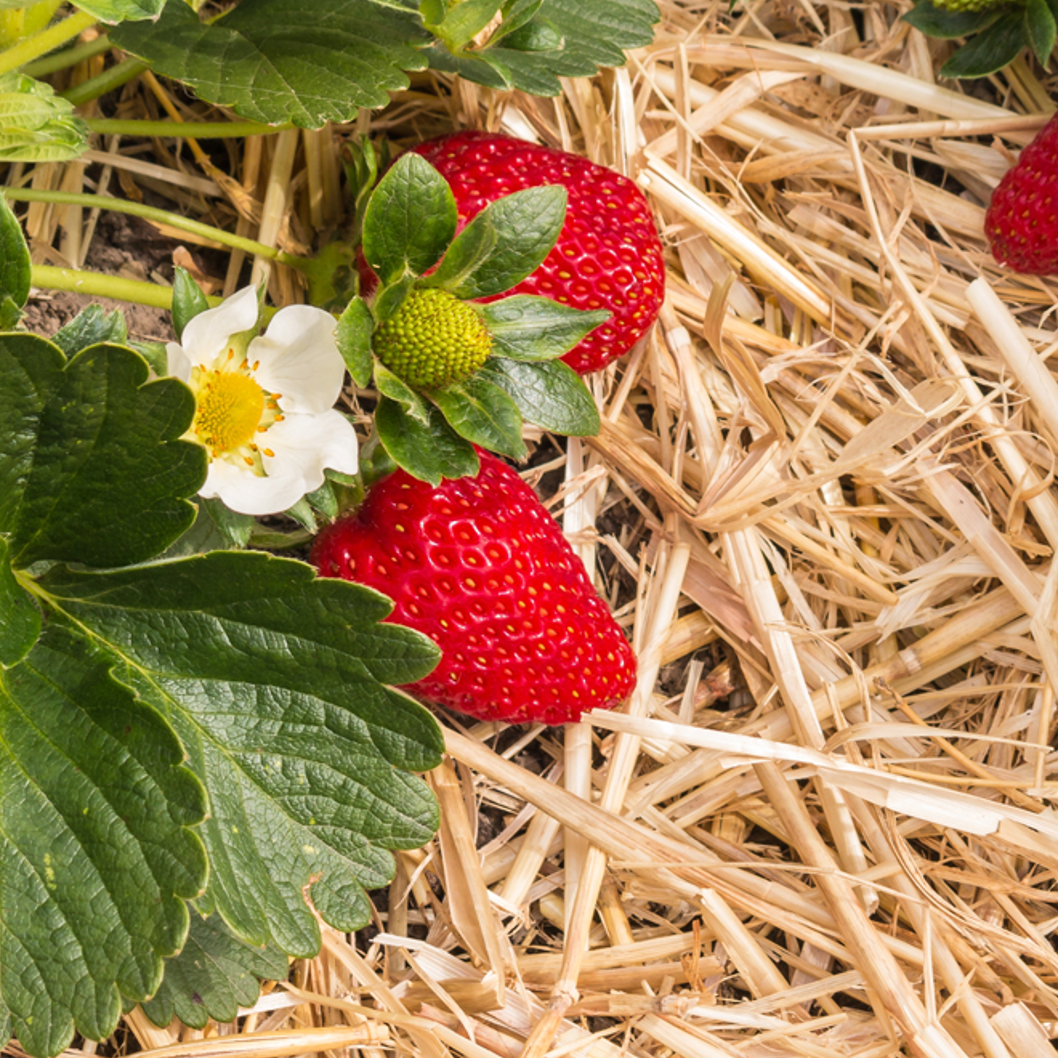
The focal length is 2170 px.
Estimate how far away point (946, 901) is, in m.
0.290
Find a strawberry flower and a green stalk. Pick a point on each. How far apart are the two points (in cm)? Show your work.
Strawberry flower: pixel (265, 401), depth ≈ 24.7 cm
Green stalk: pixel (129, 212), depth ≈ 28.2 cm
Gap in the image plane ≈ 3.5 cm
Depth gap = 28.2 − 24.7 = 3.5 cm
Total distance = √(gap in the image plane² + depth gap²) = √(3.5² + 3.5²) = 4.9 cm
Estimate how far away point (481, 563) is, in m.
0.264
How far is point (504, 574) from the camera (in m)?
0.266
